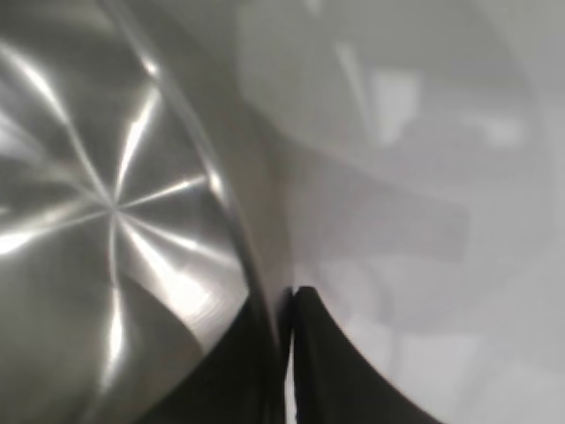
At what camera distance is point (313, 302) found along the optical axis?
110 mm

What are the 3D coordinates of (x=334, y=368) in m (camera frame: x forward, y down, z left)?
(0.082, 0.030, -0.009)

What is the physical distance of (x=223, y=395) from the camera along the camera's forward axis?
0.238 feet

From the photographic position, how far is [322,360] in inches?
3.35

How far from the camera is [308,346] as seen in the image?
93 millimetres

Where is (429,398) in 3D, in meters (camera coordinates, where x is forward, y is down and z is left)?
(0.202, 0.087, -0.064)

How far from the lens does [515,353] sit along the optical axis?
183 millimetres

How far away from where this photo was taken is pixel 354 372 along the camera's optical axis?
81 mm

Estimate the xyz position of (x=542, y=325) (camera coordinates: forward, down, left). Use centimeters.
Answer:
(17.6, 4.7, -9.9)

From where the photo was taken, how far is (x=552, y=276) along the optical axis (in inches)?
6.68

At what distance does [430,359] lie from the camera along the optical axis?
197 millimetres

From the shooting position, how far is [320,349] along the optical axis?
3.50 inches
